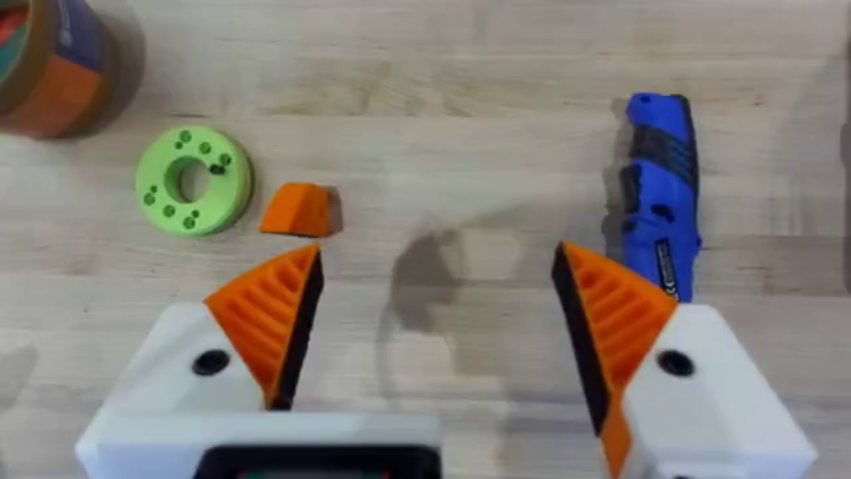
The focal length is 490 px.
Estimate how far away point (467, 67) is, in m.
0.40
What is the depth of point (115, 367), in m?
0.40
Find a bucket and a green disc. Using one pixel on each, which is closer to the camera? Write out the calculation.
Bucket: pixel (57, 73), depth ~ 34.5 cm
Green disc: pixel (190, 145), depth ~ 38.5 cm
Comparison: 34.5 < 38.5
Answer: bucket
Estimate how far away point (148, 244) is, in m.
0.40
